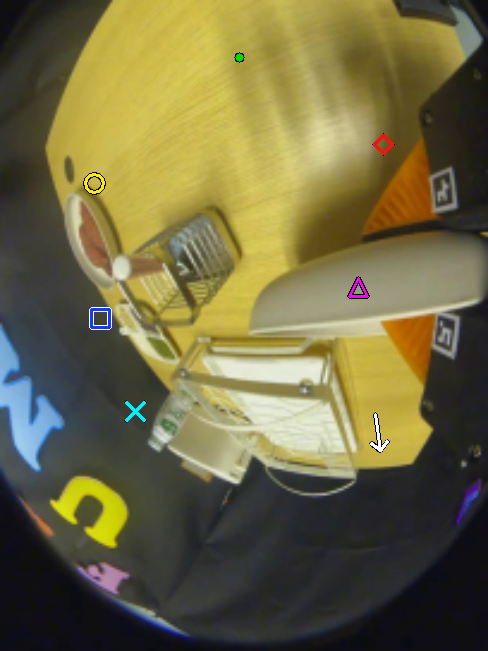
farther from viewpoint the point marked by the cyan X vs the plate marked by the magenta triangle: The point marked by the cyan X.
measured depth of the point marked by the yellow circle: 28.8 cm.
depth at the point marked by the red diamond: 12.1 cm.
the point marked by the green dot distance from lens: 11.4 cm.
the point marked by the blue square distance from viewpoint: 59.0 cm.
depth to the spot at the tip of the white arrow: 48.6 cm.
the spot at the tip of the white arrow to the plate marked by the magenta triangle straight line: 60.4 cm.
